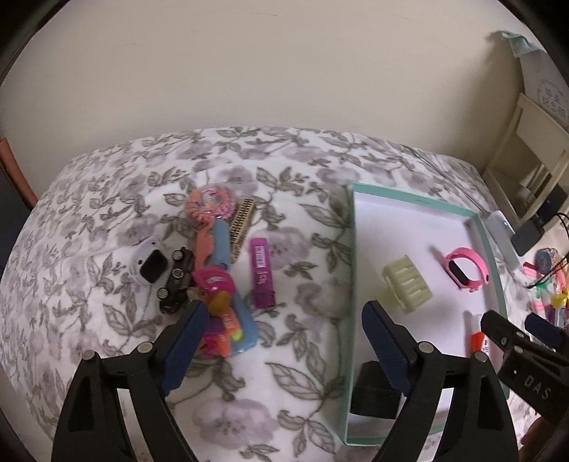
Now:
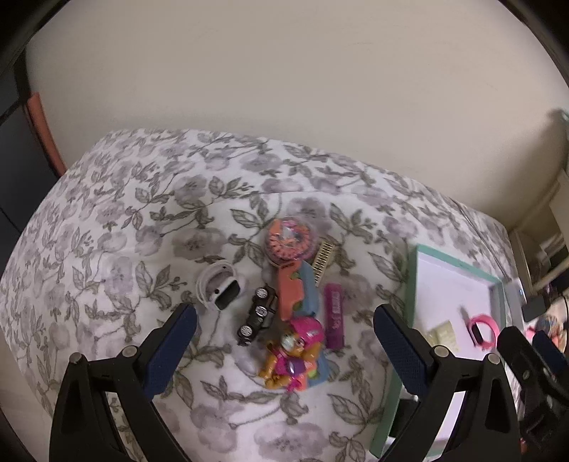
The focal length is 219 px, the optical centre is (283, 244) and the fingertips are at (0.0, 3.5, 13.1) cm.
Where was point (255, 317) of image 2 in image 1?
[172, 280]
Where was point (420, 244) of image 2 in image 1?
[358, 185]
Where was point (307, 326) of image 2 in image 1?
[208, 274]
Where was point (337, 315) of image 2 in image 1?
[263, 269]
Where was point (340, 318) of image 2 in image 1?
[267, 272]
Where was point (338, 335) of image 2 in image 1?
[265, 291]
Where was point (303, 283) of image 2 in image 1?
[214, 238]
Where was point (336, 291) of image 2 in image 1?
[260, 245]
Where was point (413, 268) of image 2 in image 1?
[352, 210]
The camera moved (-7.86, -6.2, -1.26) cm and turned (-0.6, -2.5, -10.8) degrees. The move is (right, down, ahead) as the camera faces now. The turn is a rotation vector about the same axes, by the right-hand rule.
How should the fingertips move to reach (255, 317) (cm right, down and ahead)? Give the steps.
Match in image 1: (172, 280)
Lens distortion: too large to triangulate
Estimated depth: about 21.5 cm
Right of the camera: about -2.8 cm
Down from the camera: about 7.5 cm
From the fingertips = (right, down, depth) - fingertips = (-2.8, 7.5, 21.5) - (0.0, 3.5, 13.1) = (-2.8, 4.0, 8.4) cm
Would the fingertips close on that exact spot? no
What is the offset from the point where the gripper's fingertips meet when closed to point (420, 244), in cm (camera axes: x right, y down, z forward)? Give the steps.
Match in image 1: (358, 185)
Lens distortion: too large to triangulate
Estimated depth: about 27.9 cm
Right of the camera: about 20.3 cm
Down from the camera: about 0.0 cm
From the fingertips = (right, down, depth) - fingertips = (20.3, 0.0, 27.9) - (0.0, 3.5, 13.1) = (20.3, -3.5, 14.8) cm
Would the fingertips close on that exact spot? no
